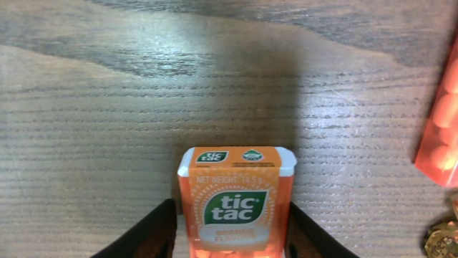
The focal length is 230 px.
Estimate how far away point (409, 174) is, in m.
0.088
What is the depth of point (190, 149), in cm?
8.4
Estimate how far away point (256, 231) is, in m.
0.081
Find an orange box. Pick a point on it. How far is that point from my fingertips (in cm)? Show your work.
Where the fingertips would meet: at (224, 215), depth ≈ 9.6 cm
Orange box: at (236, 178), depth ≈ 7.3 cm
Ahead = object depth - fingertip depth = 7.3 - 9.6 = -2.3 cm
Right of the fingertips ≈ 0.4 cm
Down from the fingertips ≈ -2.0 cm
Distance = √(ahead² + right² + down²) = √((-2.3)² + 0.4² + (-2.0)²) = 3.1 cm
